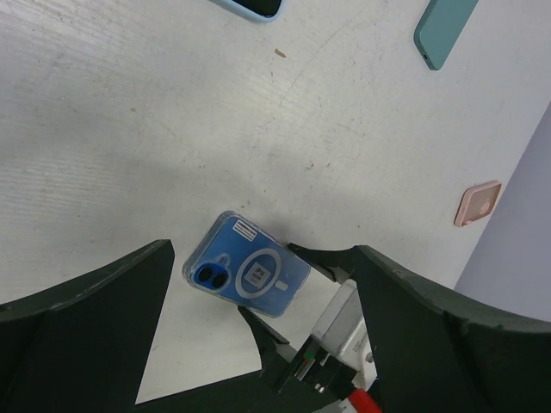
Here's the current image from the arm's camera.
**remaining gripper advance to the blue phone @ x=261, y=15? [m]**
0.173 meters

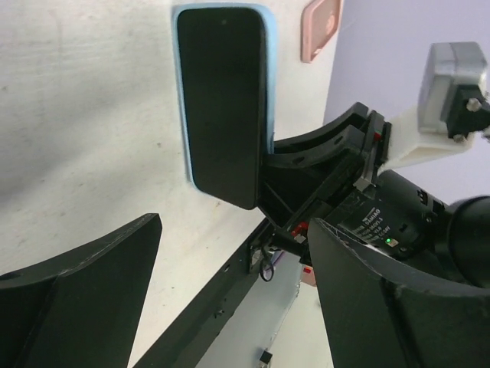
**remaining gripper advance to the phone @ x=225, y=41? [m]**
0.118 meters

